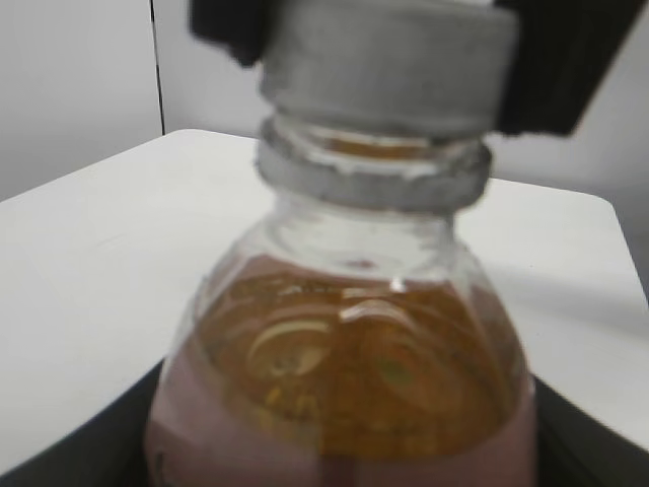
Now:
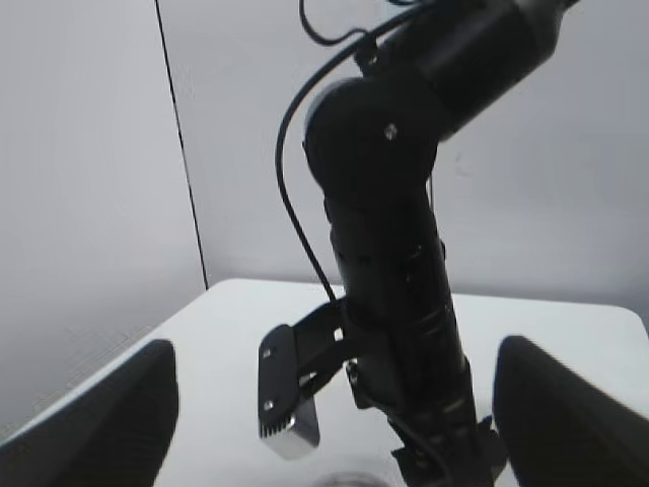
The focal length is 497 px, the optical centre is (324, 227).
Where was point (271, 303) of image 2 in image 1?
[234, 155]
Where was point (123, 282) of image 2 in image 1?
[68, 105]
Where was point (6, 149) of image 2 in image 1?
out of view
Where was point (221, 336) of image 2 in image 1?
[176, 176]
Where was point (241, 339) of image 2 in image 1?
[198, 182]
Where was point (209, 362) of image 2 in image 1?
[160, 198]
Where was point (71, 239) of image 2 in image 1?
[8, 38]
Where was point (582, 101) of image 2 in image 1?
out of view
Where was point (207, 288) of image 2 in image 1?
[164, 138]
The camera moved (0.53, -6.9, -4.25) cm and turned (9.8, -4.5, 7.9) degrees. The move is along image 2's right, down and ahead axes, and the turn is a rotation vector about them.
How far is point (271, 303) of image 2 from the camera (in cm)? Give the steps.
Match in image 1: (234, 155)
Lens distortion: small
Corrected for the turn = (234, 155) rotated by (-9.8, 4.5, -7.9) degrees = (271, 251)
Disparity in y = 251 − 303 = -52 px
Pixels from centre = 251 − 227 = 24 px
Depth = (focal length × move down − pixels from centre × move ahead) / disparity = (497 × (-6.9) − 24 × (-4.25)) / (-52) = (-3429.3 − (-102)) / (-52) = -3327.3 / (-52) = 64.0 cm
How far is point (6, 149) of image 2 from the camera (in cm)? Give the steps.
Match in image 1: out of view, so can't triangulate
Estimated depth ≈ 50.2 cm
